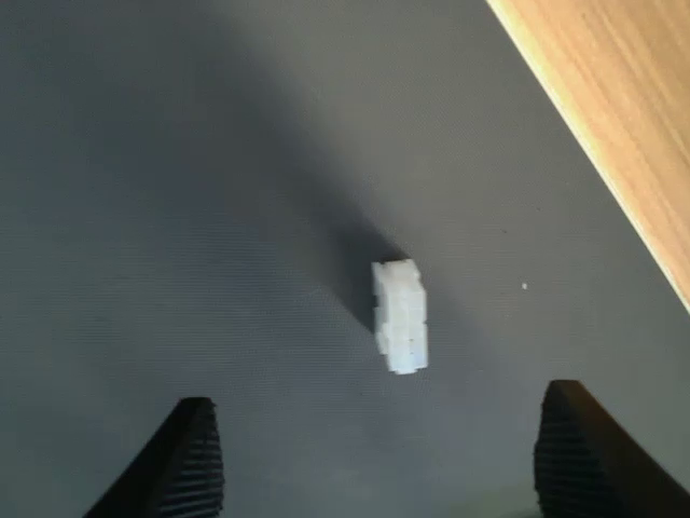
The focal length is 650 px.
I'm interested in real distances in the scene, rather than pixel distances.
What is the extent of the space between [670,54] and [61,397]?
19.8 cm

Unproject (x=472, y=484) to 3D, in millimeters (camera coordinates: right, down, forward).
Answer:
(42, 74, 217)

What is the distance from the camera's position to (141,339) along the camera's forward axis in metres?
0.19

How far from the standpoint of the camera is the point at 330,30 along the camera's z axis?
0.567ft

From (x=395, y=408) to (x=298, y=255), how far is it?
0.06 metres

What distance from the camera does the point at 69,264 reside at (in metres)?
0.18

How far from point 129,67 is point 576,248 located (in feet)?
0.45

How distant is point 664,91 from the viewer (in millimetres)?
188

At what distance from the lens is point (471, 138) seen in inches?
7.28

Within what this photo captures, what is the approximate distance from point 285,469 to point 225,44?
0.13m

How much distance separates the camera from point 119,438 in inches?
7.76

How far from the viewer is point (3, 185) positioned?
0.17 metres

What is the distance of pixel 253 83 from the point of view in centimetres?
17.4

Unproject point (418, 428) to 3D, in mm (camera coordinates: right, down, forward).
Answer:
(23, 54, 209)

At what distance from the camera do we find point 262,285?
0.622 ft

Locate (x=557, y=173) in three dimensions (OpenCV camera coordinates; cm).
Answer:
(6.1, -2.5, 19.1)

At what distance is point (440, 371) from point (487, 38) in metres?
0.10

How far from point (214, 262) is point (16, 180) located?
55 mm
